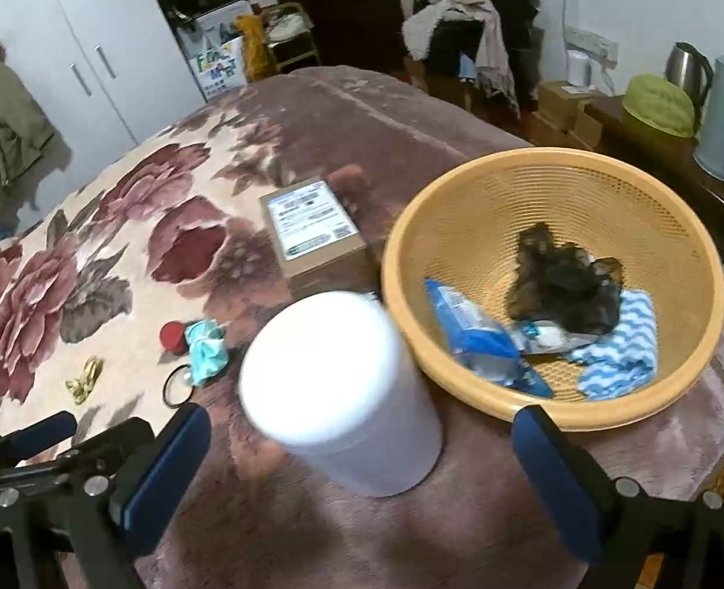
Operator: What's the depth to point column 273, row 237, in centimetres? Format: JSON
Robot: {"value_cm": 38.4}
Operator: Distance of point column 88, row 126 from the lens, in centimetres? Format: JSON
Robot: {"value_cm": 119.3}
Operator: Quick one: depth of point column 468, row 139, in centimetres? Format: JSON
Robot: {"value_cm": 50.9}
Operator: Compute the depth of point column 356, row 504 in camera coordinates. (Unit: centimetres) Format: JSON
Robot: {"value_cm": 25.5}
Operator: Work out whether point column 186, row 540 or point column 187, row 208 is the more distant one. Format: JSON
Robot: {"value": "point column 187, row 208"}
Operator: What distance separates point column 273, row 237 from point column 187, row 208, in centimetres? Format: JSON
Robot: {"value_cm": 33.2}
Operator: How much distance separates the camera from point column 498, row 422, in centimetres? Format: JSON
Robot: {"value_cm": 26.5}
